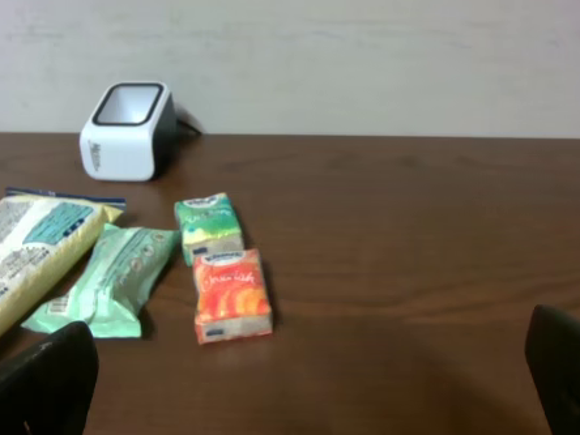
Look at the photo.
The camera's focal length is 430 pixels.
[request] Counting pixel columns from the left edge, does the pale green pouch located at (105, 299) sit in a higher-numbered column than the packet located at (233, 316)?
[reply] no
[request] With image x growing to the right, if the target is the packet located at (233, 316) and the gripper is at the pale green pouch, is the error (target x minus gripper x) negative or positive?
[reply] positive
